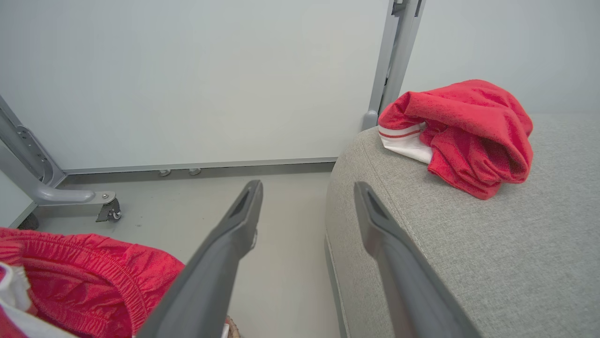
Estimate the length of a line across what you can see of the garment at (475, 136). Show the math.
True size: about 14.4 cm
Edges: (403, 94), (529, 167)
Apparent size = sqrt((529 - 403)^2 + (167 - 94)^2) = 146 px
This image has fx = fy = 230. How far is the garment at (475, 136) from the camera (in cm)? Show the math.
Depth = focal length * true size / apparent size = 230 * 14.4 / 146 = 22.7 cm
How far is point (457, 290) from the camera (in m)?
0.184
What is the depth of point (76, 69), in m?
0.509
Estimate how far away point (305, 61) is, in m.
0.551
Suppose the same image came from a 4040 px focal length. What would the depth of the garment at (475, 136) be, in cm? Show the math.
Depth = focal length * true size / apparent size = 4040 * 14.4 / 146 = 398.5 cm
